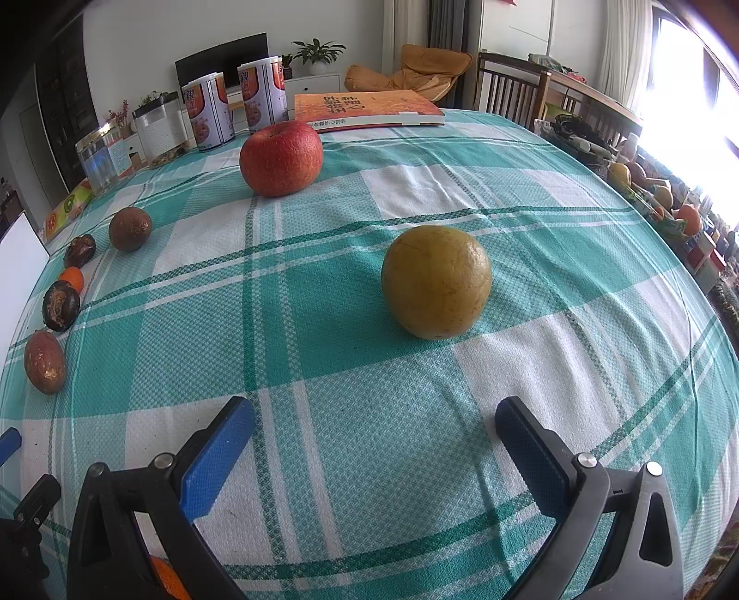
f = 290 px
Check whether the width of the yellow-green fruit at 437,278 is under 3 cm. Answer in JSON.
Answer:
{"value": false}
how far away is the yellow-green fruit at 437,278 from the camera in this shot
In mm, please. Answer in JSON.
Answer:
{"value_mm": 102}
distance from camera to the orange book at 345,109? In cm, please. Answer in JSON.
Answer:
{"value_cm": 30.8}
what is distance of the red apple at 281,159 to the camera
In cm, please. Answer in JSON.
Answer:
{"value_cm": 17.3}
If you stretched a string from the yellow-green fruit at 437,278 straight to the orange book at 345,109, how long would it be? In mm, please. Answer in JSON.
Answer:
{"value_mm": 343}
